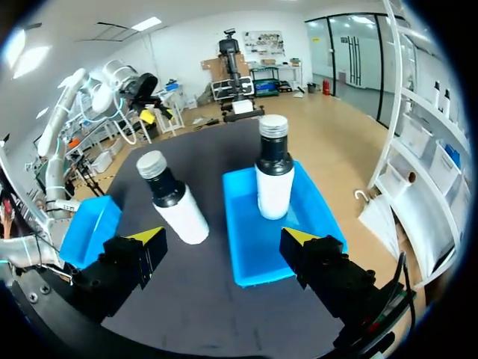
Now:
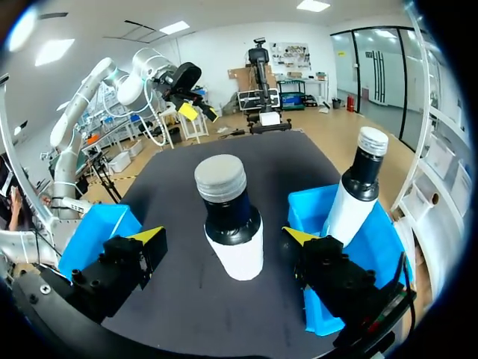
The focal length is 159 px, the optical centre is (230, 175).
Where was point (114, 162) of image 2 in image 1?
[96, 163]
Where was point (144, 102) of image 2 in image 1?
[114, 109]
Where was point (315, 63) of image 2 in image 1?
[289, 50]
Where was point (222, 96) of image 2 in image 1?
[196, 88]
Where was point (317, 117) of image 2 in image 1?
[292, 101]
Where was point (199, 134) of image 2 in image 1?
[175, 127]
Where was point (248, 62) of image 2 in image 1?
[219, 53]
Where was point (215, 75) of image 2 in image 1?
[188, 68]
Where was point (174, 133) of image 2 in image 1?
[151, 128]
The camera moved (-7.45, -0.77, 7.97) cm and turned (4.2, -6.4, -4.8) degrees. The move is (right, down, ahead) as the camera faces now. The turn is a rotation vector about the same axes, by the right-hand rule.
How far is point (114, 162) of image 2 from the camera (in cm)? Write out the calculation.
In image 1: (96, 163)
Lens distortion: too large to triangulate
Estimated depth ≈ 230.4 cm
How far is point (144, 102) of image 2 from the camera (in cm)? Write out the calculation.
In image 1: (114, 109)
Lens distortion: too large to triangulate
Estimated depth ≈ 42.7 cm
